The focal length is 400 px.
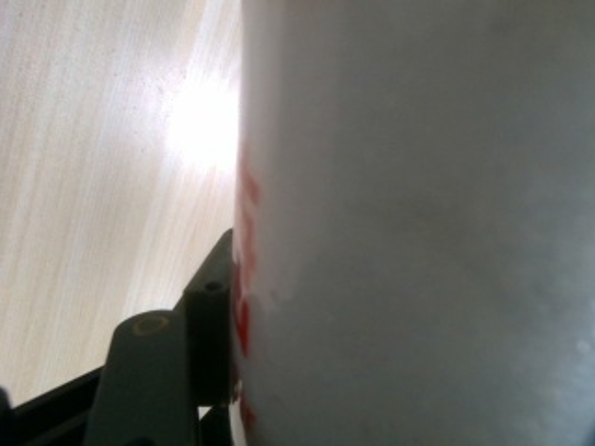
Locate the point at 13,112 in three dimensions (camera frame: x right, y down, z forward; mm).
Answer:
(-93, -36, 139)

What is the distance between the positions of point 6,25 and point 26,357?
5.15 inches

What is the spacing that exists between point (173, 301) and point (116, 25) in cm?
18.9

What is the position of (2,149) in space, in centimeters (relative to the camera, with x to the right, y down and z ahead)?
(-9.7, -2.4, 14.0)

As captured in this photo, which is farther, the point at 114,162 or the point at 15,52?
the point at 114,162

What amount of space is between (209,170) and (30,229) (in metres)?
0.139

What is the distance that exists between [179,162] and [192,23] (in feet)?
0.254

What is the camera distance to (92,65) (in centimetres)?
16.3

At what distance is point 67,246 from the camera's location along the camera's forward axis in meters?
0.182

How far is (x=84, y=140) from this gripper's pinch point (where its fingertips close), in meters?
0.128

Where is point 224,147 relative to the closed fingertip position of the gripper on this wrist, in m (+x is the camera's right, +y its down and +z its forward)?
(-0.071, -0.064, 0.190)

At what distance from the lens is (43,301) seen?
0.179 meters

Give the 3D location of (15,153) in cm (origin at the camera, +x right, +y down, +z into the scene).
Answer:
(-9.6, -2.4, 14.5)

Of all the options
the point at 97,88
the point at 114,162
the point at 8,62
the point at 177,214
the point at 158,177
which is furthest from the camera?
the point at 177,214

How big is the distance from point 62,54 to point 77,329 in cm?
12.8

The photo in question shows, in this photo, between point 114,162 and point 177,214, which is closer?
point 114,162

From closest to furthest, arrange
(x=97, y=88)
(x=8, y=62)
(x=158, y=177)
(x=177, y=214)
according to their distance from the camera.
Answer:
(x=8, y=62), (x=97, y=88), (x=158, y=177), (x=177, y=214)

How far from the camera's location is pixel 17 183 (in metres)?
0.149

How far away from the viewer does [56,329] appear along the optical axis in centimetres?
19.2

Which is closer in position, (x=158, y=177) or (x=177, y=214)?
(x=158, y=177)

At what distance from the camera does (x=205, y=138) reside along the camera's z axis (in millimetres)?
270

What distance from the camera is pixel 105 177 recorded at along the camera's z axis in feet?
0.625

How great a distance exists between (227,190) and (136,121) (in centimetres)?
13.4

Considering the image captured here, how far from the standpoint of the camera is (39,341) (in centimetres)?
18.4

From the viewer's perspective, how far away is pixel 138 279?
24.5cm

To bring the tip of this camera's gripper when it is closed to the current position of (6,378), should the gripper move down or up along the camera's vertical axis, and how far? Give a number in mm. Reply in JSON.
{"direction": "down", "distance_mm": 55}
